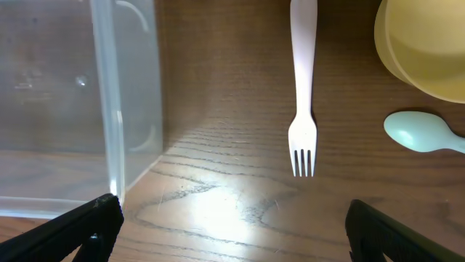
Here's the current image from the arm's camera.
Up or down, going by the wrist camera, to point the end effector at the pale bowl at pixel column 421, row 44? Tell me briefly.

Up, in its own frame.

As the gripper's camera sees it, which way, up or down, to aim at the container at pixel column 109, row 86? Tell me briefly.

Go up.

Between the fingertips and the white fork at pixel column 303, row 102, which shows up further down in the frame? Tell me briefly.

In the frame, the fingertips appear further down.

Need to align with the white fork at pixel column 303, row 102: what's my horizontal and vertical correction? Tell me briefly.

6 centimetres to the right and 1 centimetre up.

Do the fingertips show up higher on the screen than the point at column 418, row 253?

Yep.

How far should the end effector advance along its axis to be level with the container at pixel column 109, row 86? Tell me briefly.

16 centimetres.

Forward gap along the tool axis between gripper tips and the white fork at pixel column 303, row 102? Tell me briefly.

About 13 centimetres, forward only.

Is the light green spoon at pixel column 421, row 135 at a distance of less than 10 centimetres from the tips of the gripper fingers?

Nope

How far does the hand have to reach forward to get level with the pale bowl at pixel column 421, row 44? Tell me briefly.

Estimated 13 centimetres.

